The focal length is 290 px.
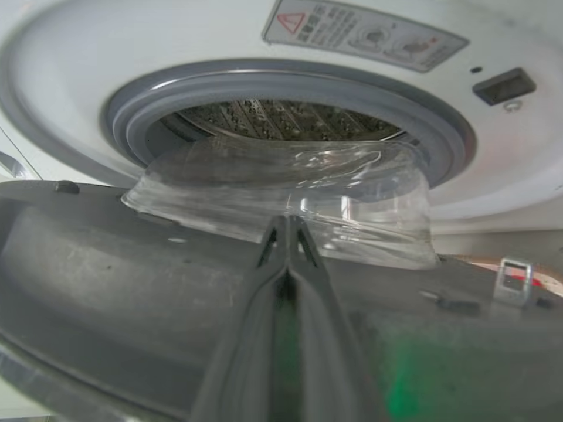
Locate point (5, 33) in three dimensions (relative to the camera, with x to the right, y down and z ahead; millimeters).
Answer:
(-132, -85, 131)

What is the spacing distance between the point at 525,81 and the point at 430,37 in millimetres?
56

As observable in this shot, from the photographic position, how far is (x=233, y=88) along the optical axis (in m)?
0.177

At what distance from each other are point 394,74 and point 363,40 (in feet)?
0.105

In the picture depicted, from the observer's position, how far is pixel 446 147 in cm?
22.5

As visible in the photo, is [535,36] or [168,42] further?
[168,42]

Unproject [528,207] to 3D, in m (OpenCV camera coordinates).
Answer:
(0.302, -0.005, 0.348)

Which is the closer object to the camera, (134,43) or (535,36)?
(535,36)

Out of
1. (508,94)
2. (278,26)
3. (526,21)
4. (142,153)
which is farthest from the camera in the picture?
(142,153)

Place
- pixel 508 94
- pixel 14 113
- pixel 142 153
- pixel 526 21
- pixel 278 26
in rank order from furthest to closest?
1. pixel 142 153
2. pixel 14 113
3. pixel 508 94
4. pixel 278 26
5. pixel 526 21

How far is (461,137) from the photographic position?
0.689 feet

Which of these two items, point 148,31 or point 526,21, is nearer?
point 526,21

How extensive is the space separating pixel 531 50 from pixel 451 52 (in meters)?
0.030

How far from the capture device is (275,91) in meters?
0.176

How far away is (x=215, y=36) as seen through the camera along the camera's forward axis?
13.8 centimetres

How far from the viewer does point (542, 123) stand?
17.2 centimetres

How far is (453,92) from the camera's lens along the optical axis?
16.1 cm

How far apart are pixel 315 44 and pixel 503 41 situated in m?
0.078

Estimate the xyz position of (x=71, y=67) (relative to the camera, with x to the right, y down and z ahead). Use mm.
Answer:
(-125, -86, 168)

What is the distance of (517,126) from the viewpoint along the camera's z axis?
0.183 meters

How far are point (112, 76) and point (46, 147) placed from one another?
165mm

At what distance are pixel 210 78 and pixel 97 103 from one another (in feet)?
0.335

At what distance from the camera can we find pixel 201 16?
12.5 cm
